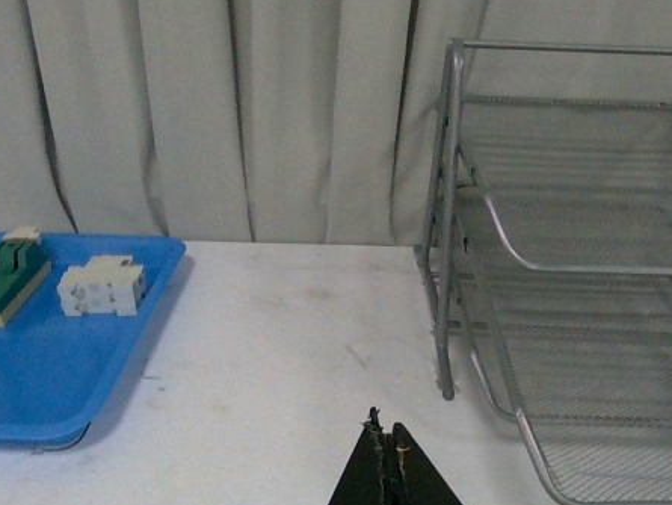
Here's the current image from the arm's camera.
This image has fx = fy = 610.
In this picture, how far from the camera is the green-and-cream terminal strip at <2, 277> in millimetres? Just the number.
612
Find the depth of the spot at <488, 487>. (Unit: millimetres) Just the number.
417
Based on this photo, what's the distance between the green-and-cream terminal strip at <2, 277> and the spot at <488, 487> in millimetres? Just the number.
513
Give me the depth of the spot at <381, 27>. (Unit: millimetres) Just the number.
610
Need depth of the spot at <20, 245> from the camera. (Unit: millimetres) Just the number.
644
